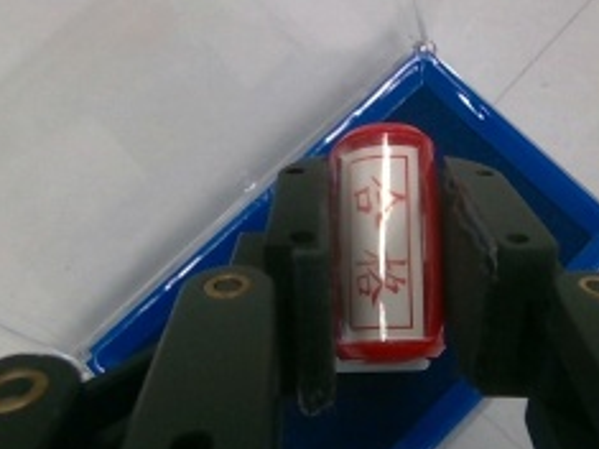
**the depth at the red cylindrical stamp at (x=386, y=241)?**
About 10.2 cm.

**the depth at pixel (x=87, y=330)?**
About 17.0 cm.

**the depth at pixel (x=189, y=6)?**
About 19.7 cm.

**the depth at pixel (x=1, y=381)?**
About 6.6 cm.

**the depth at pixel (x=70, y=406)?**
About 6.3 cm.

